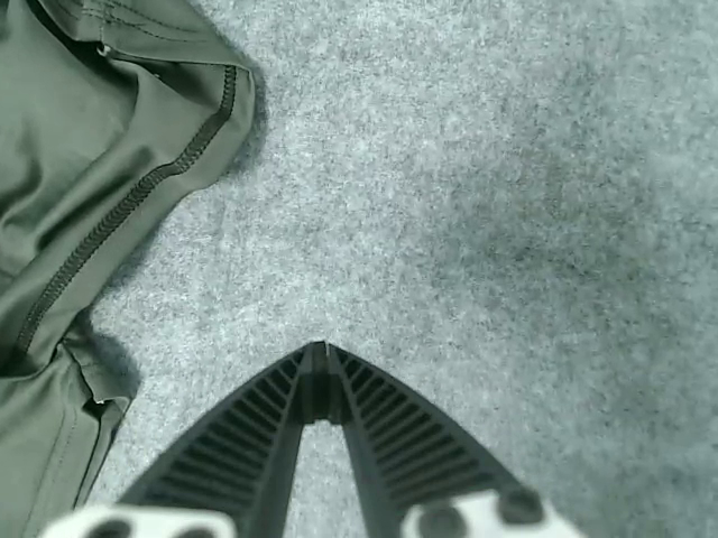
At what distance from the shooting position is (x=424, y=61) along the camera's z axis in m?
0.222

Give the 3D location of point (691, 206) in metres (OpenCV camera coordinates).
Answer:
(0.140, -0.026, 0.213)

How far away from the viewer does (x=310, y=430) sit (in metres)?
0.222

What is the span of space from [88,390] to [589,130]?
0.780 ft

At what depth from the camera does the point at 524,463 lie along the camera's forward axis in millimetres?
217

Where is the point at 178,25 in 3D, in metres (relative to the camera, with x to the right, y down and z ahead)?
(-0.077, -0.106, 0.221)

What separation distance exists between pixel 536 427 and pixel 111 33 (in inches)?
9.54

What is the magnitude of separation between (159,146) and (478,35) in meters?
0.142

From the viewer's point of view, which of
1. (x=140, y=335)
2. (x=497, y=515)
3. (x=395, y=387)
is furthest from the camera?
(x=140, y=335)

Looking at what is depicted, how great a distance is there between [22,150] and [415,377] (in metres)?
0.191

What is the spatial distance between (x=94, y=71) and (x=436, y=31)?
14.4 cm

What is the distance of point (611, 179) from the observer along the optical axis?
215 millimetres

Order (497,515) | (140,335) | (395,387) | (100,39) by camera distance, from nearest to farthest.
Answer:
1. (497,515)
2. (395,387)
3. (100,39)
4. (140,335)

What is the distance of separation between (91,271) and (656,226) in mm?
236

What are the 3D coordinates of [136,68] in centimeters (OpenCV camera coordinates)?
(-9.0, -8.2, 20.7)

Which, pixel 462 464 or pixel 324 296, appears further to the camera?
pixel 324 296

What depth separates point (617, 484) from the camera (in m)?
0.215

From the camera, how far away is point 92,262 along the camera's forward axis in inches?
8.25

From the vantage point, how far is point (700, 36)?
8.35 inches

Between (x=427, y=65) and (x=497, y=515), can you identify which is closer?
(x=497, y=515)

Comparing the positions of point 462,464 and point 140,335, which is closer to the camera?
point 462,464

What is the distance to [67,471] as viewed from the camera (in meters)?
0.227

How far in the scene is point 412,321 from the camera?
0.222 meters
